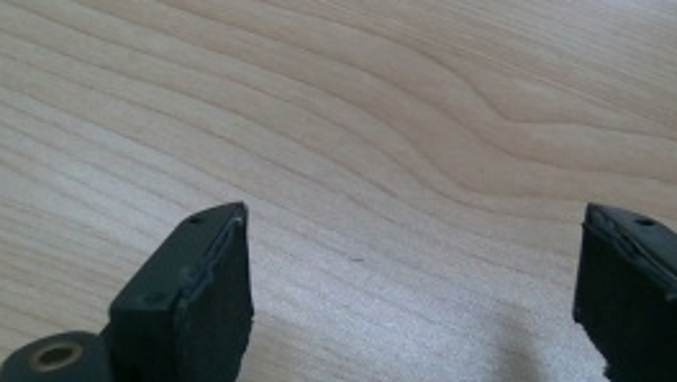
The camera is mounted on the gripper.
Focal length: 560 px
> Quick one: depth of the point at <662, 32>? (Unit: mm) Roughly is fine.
161
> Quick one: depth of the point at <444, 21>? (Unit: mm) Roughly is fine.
165
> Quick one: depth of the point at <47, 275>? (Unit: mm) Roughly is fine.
132
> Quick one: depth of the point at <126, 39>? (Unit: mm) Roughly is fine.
166
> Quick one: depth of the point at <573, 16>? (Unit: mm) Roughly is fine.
165
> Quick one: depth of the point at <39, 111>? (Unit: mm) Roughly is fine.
154
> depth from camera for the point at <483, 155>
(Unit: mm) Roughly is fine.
143
